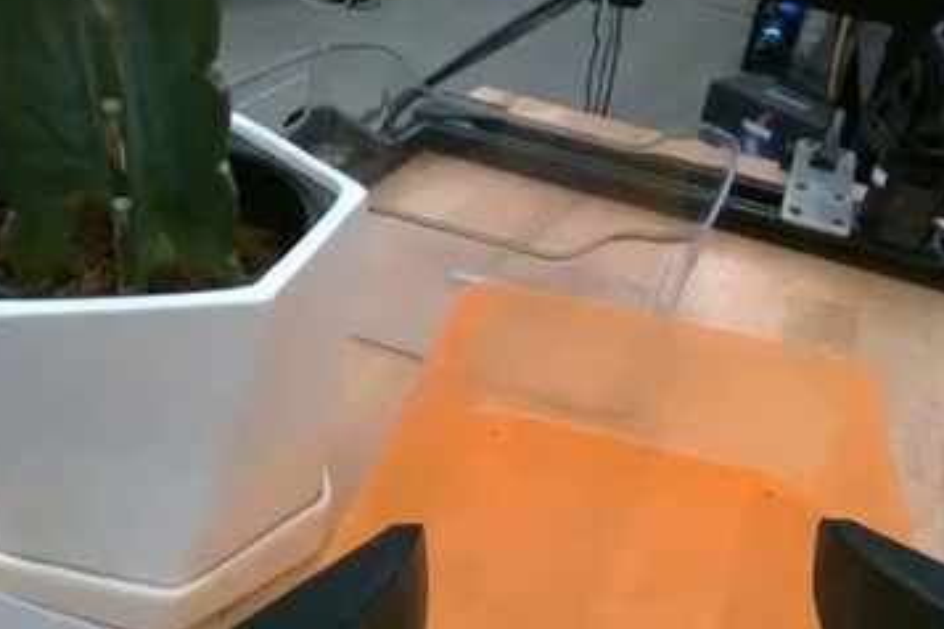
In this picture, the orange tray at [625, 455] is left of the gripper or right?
Right.

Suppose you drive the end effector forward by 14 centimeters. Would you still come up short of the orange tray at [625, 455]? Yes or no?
Yes.

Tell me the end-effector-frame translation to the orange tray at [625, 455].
Right by 3.1 centimeters, down by 10.7 centimeters, forward by 27.5 centimeters.

